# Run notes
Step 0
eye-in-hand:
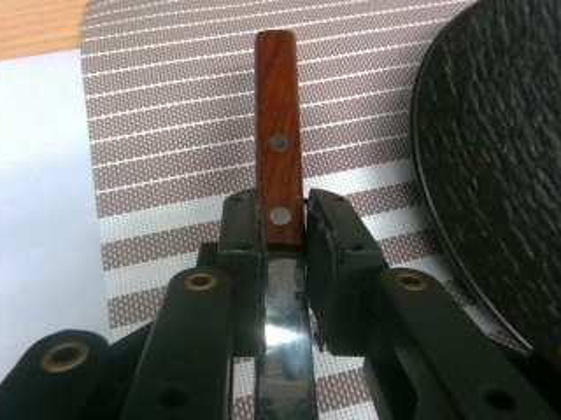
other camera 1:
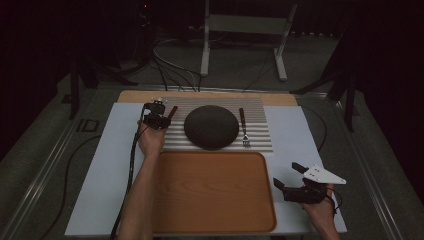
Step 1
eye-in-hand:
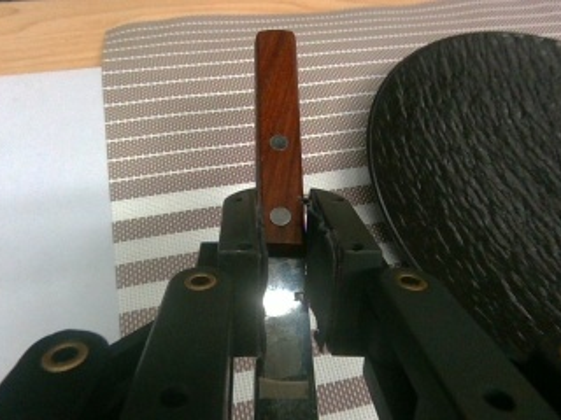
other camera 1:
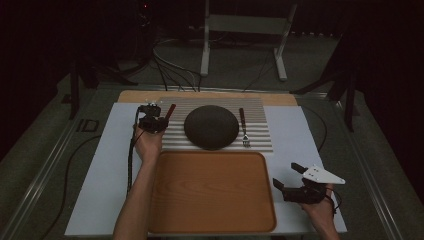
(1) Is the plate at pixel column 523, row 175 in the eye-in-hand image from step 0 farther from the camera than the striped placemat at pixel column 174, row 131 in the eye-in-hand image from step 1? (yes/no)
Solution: No
